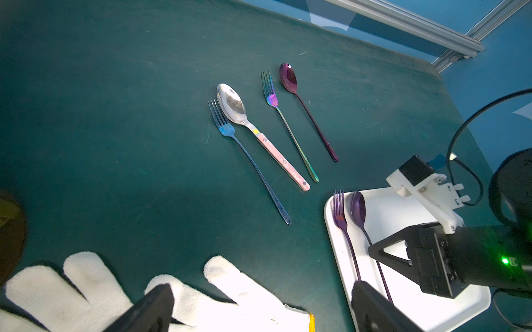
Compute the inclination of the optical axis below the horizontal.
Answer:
59 deg
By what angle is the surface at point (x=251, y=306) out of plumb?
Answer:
87 deg
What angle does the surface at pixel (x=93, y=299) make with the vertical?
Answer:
87 deg
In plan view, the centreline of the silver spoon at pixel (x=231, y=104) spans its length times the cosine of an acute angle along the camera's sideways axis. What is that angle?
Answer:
40 deg
